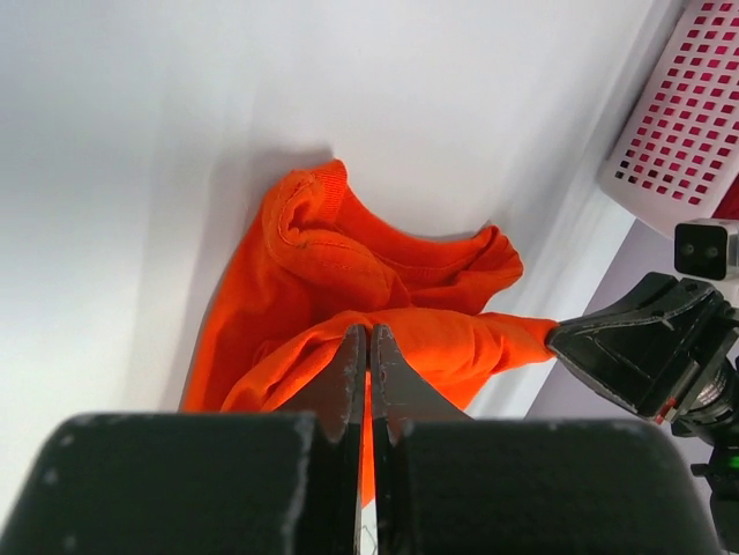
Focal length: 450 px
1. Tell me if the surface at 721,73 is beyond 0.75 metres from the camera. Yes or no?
no
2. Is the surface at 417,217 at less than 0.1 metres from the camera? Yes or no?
no
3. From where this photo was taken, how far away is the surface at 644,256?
0.722 metres
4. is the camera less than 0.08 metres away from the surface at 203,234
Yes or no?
no
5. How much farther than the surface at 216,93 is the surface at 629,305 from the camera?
0.177 metres
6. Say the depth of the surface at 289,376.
0.174 metres
